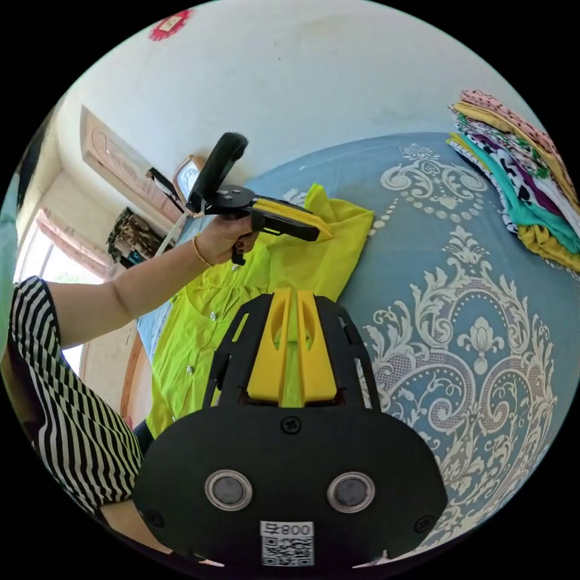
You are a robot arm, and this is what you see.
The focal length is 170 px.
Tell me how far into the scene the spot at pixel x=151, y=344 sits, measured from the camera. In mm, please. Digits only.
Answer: 500
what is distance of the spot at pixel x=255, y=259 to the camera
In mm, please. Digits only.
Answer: 338
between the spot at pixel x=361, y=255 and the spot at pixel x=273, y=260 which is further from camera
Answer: spot at pixel x=273, y=260
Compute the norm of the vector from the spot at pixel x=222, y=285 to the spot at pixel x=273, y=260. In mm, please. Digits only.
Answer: 150
